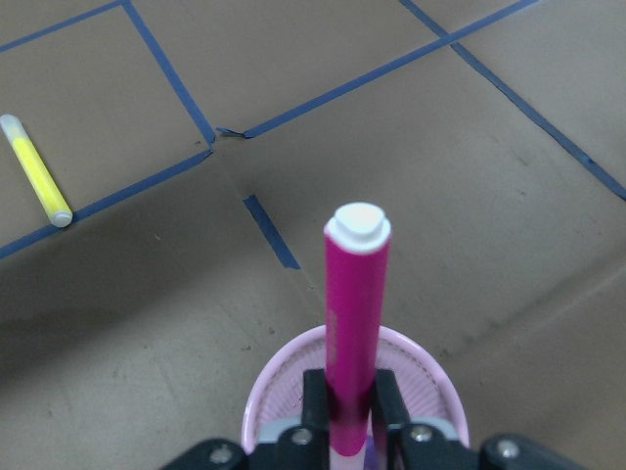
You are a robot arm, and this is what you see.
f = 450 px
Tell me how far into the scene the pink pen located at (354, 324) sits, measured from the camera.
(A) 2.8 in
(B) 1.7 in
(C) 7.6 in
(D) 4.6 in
(D)
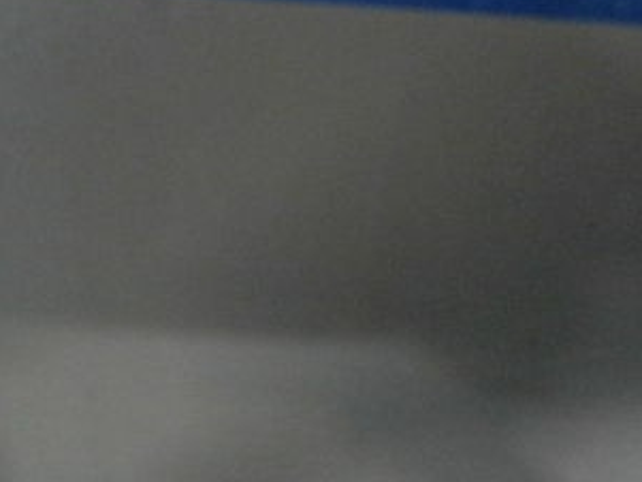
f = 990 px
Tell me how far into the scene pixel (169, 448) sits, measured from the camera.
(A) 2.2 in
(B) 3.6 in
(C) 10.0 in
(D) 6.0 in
(D)
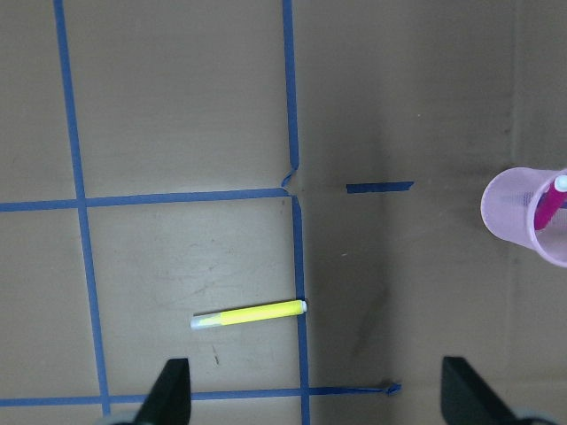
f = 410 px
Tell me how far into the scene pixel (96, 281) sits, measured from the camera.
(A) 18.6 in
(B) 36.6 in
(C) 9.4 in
(A)
